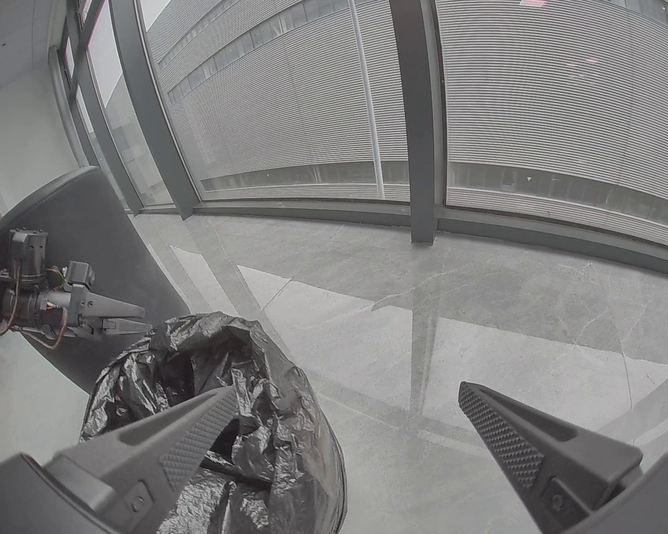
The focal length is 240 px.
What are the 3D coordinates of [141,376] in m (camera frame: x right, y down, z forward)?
(-0.183, 0.102, 0.175)

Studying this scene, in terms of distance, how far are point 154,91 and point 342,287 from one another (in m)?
1.51

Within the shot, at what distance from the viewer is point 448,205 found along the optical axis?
0.67 m

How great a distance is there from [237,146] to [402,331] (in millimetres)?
1044

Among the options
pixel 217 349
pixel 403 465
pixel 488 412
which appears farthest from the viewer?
pixel 403 465

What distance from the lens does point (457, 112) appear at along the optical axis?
508mm

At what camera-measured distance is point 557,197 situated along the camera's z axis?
48.3cm

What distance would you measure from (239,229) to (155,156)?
795mm

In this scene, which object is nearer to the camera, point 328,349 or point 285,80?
point 328,349

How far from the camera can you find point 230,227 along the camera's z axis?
1.06 m

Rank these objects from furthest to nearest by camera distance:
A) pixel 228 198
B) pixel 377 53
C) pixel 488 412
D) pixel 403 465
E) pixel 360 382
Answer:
1. pixel 228 198
2. pixel 377 53
3. pixel 360 382
4. pixel 403 465
5. pixel 488 412

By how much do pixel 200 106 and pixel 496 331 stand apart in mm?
1409

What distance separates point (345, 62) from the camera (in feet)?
1.85

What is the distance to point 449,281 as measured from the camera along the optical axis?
0.49 m

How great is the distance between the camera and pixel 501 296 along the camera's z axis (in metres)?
0.42

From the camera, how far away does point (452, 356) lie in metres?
0.36

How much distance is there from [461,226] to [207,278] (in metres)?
0.81

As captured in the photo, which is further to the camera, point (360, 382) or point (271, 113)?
point (271, 113)

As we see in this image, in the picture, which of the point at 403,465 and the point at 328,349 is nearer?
the point at 403,465

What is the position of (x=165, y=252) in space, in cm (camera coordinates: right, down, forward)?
(-83.9, -7.2, 103.5)

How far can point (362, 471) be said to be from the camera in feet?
0.85

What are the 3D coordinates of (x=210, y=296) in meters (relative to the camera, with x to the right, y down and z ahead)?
(-0.368, 0.088, 0.659)

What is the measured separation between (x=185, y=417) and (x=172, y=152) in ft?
5.32
